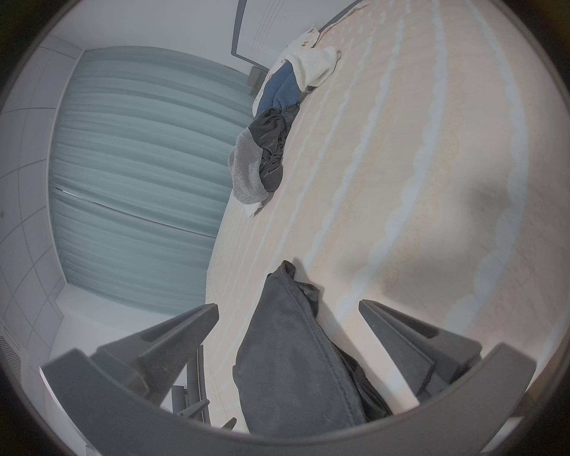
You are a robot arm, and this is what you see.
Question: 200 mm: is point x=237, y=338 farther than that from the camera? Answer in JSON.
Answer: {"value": true}

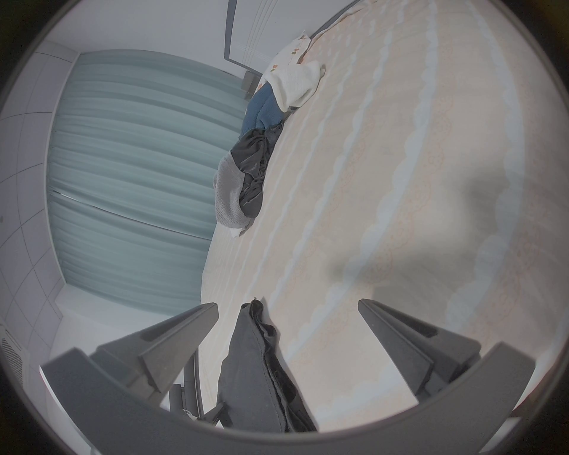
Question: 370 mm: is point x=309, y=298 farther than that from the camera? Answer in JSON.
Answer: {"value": false}

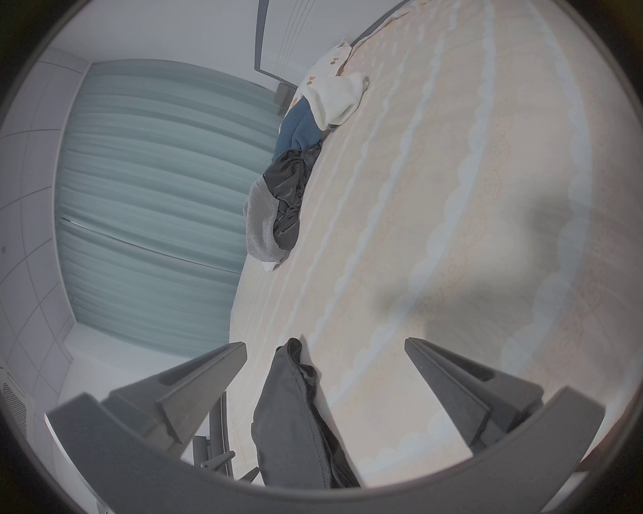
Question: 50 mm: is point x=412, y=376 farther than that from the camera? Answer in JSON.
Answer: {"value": true}

